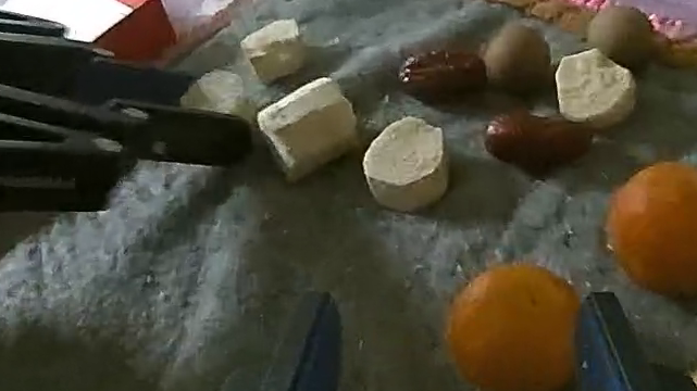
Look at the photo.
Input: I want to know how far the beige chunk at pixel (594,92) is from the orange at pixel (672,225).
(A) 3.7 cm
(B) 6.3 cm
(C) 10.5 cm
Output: B
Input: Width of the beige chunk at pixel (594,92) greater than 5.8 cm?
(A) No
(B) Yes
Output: A
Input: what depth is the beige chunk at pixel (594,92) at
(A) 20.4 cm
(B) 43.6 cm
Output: A
